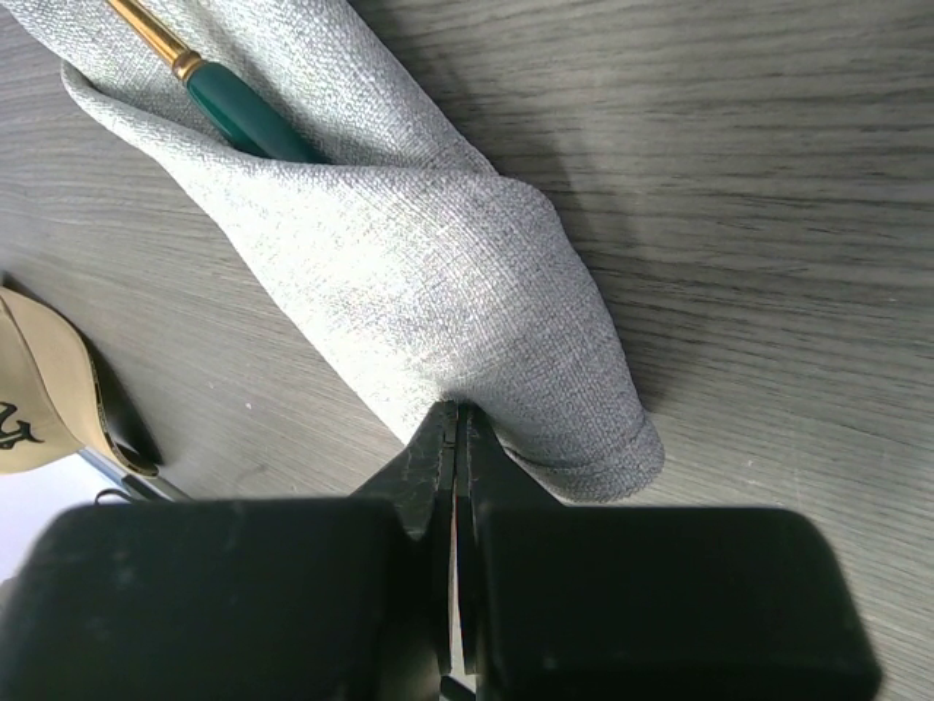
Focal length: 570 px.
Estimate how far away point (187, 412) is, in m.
0.364
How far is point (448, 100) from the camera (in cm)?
12.3
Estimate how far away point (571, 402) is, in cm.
11.8
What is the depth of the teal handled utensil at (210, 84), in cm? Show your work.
Actual size ≈ 1.1 cm
Endpoints: (194, 102), (227, 68)
Apparent size = sqrt((227 - 194)^2 + (102 - 68)^2) = 47 px
Distance from the camera = focal length * actual size / apparent size = 570 * 1.1 / 47 = 13.3 cm
